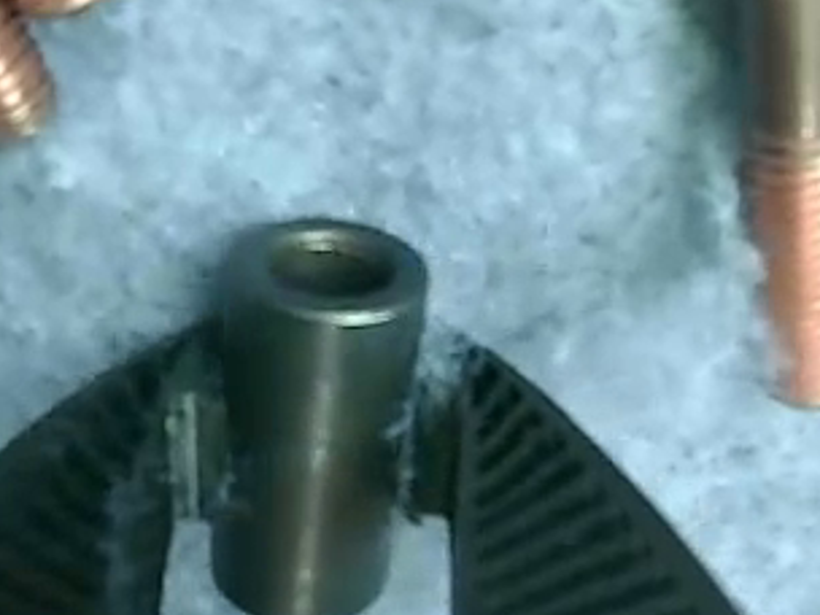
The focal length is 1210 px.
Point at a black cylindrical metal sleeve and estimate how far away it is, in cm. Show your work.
Pixel: (319, 327)
Edges: (229, 411), (405, 436)
Size in the image = √((405 − 229)² + (436 − 411)²) = 178 px
Physical size ≈ 1.6 cm
Distance = focal length × physical size / size in the image = 1210 × 1.6 / 178 = 10.9 cm
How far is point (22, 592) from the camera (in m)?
0.089
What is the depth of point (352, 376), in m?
0.103
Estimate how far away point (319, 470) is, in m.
0.108
